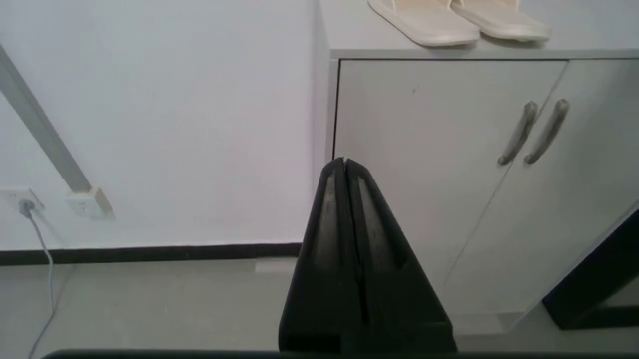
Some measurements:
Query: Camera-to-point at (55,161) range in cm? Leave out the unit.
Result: 76
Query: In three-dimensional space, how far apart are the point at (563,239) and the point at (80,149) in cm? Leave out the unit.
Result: 108
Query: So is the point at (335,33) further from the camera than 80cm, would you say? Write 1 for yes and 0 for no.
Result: 0
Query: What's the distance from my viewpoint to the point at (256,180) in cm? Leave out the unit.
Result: 86
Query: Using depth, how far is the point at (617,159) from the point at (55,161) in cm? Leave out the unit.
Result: 112
